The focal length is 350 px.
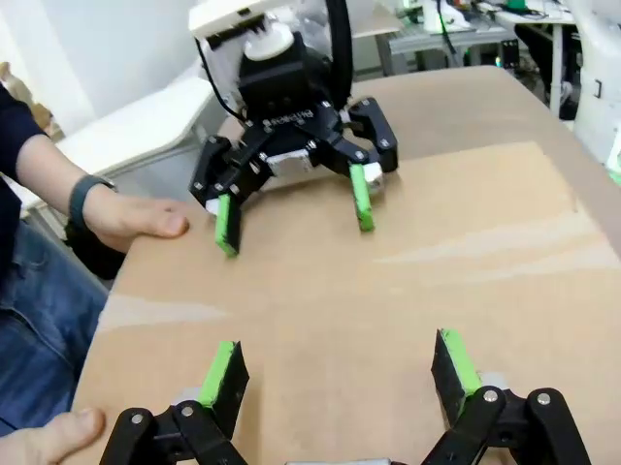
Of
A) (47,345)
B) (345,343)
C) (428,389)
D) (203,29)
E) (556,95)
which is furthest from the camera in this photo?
(556,95)

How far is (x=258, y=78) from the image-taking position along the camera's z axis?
23.6 cm

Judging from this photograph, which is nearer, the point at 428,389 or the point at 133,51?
the point at 428,389

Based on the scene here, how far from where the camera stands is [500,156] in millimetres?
248

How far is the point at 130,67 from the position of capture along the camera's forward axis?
1.560 m

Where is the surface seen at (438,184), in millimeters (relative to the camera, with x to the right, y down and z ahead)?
(93, -39, 242)

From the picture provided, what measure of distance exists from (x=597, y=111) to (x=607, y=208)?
32.8 centimetres

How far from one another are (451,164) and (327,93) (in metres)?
0.114

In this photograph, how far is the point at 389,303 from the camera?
182 mm

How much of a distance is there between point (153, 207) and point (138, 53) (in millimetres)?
1863

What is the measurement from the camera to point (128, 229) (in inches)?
11.36

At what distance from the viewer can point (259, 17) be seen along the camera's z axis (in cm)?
21.8

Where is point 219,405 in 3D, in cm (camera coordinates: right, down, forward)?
(-3.1, 5.8, 10.9)

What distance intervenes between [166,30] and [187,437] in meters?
2.507

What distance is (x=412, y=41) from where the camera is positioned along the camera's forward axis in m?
1.294

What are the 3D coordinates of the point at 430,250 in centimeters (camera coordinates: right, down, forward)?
(7.1, 0.7, 20.1)

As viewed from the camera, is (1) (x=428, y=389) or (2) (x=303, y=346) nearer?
(1) (x=428, y=389)

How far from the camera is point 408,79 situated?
625 mm

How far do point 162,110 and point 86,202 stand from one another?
0.795 m

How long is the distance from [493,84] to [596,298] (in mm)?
539

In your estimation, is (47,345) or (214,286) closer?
(214,286)

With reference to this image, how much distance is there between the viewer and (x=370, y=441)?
13.0 centimetres

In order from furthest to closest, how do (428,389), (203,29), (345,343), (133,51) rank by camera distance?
(133,51), (203,29), (345,343), (428,389)
